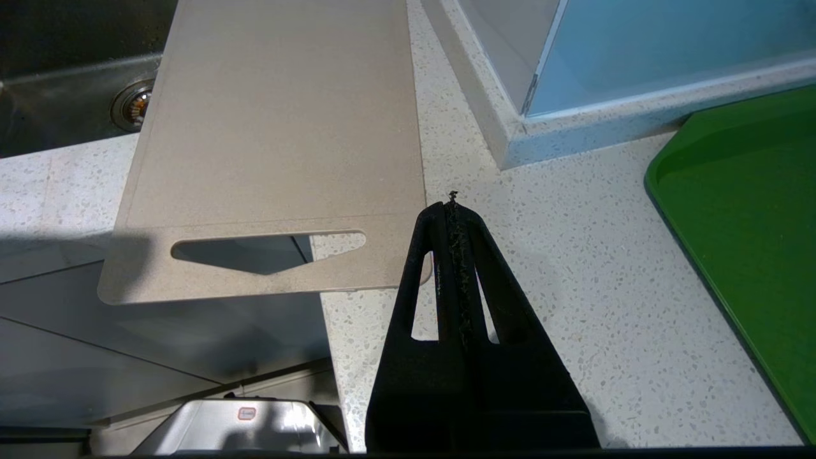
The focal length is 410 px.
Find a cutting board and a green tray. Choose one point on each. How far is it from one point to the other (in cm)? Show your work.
Cutting board: pixel (278, 147), depth ≈ 37.2 cm
Green tray: pixel (732, 169), depth ≈ 36.9 cm
Gap in the image plane ≈ 41.1 cm
Depth gap = 37.2 - 36.9 = 0.3 cm
Total distance = sqrt(gap in the image plane^2 + depth gap^2) = sqrt(41.1^2 + 0.3^2) = 41.1 cm
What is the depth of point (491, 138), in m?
0.36
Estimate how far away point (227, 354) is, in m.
0.78
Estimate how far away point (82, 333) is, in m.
0.53
